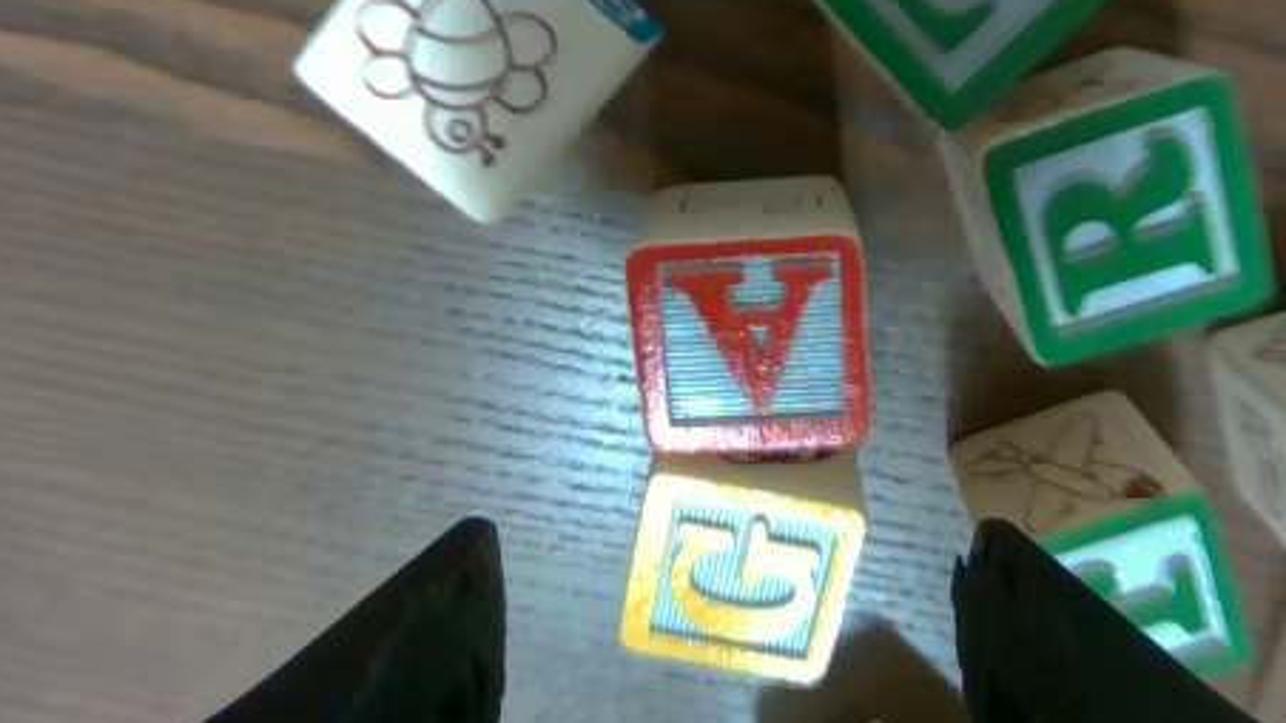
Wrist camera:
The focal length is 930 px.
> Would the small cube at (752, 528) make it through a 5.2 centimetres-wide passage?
yes
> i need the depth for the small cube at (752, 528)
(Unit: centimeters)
~12.3 centimetres
